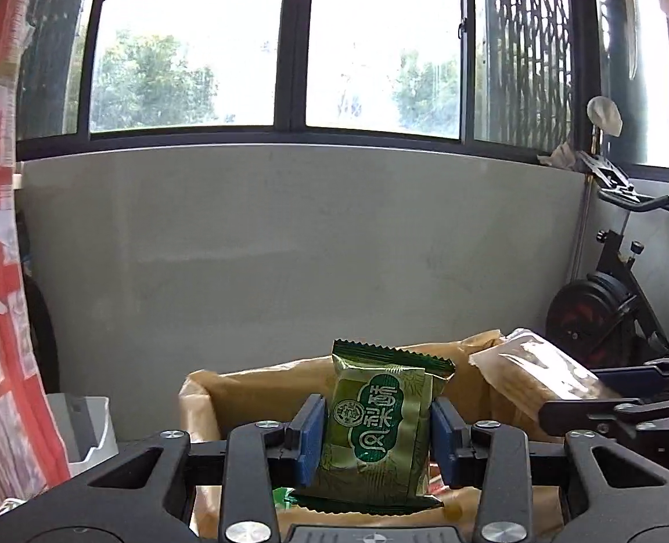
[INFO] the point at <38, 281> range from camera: 45.4in
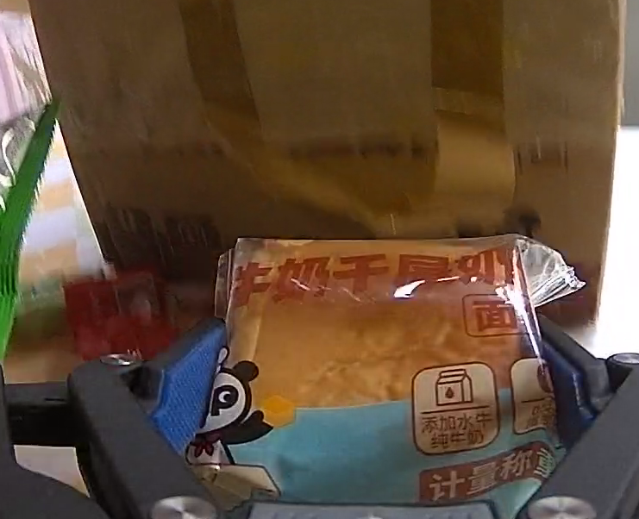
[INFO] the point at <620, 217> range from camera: 14.3in
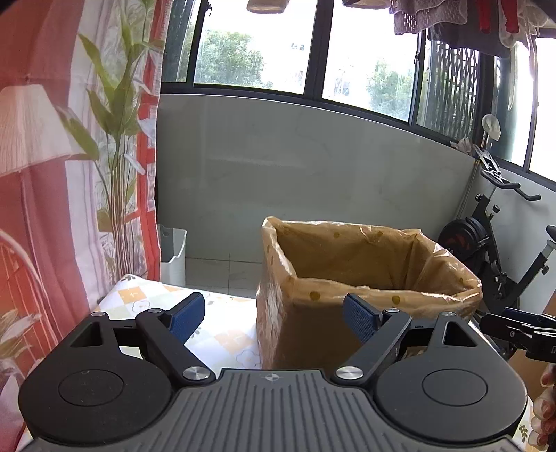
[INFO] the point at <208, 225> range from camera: 59.7in
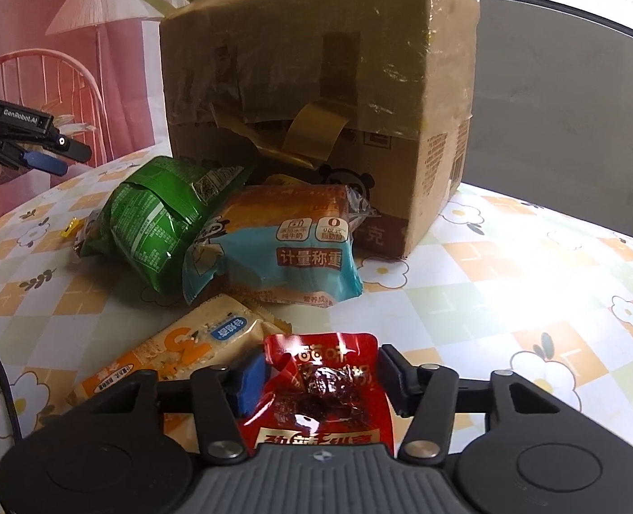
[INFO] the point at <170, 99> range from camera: 12.4in
